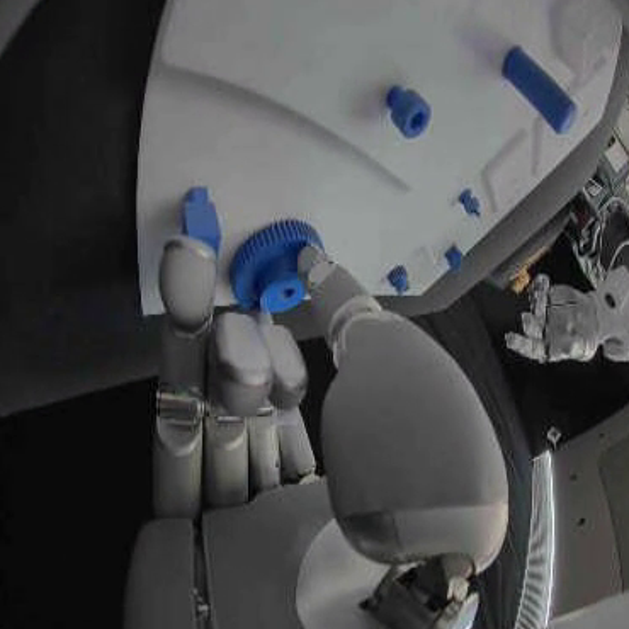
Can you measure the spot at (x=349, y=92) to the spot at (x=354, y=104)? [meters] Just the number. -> 0.005
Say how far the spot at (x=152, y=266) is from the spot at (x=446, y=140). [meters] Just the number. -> 0.171
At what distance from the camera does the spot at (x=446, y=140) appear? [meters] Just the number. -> 0.111
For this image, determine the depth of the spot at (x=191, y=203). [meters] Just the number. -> 0.077
